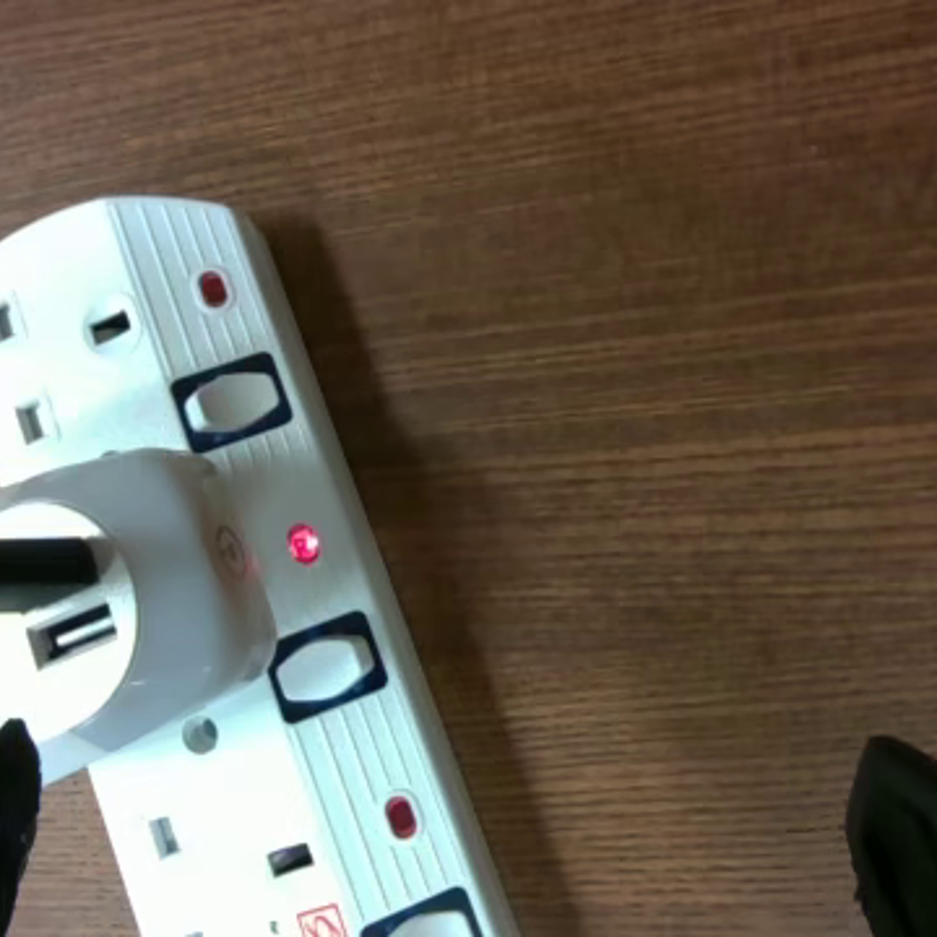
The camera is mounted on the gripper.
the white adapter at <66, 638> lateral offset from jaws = left by 5.8 cm
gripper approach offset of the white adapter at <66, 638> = 3.4 cm
